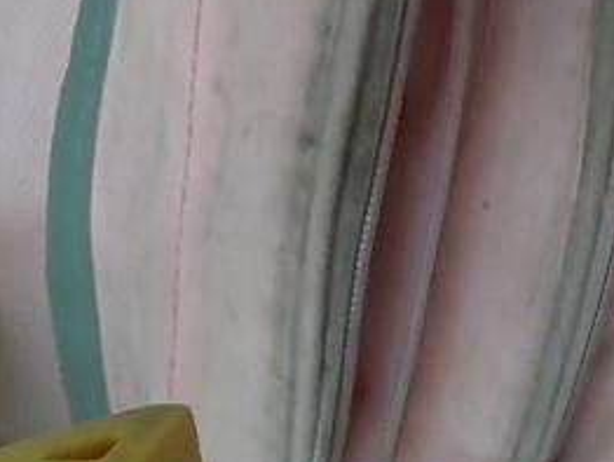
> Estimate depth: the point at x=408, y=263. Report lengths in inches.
6.5 in
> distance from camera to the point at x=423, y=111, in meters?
0.154 m
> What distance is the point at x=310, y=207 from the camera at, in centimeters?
14.9 cm
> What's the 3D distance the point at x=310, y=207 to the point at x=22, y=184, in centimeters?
9.7 cm
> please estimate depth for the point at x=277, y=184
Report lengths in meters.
0.150 m
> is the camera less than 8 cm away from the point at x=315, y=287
No
